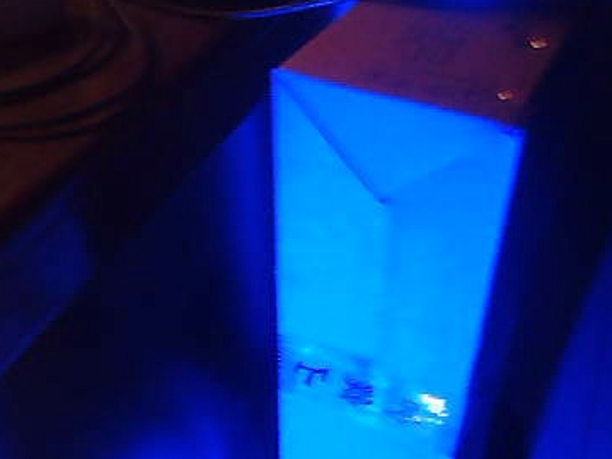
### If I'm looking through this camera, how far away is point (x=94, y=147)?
Looks like 14.4 in.

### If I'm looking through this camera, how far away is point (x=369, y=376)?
Looks like 16.9 in.

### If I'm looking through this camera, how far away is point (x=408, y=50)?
Looks like 14.4 in.

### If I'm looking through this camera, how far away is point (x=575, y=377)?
Looks like 48.8 in.

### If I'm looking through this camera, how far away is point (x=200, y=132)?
Looks like 17.2 in.

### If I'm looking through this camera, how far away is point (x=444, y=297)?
Looks like 14.7 in.

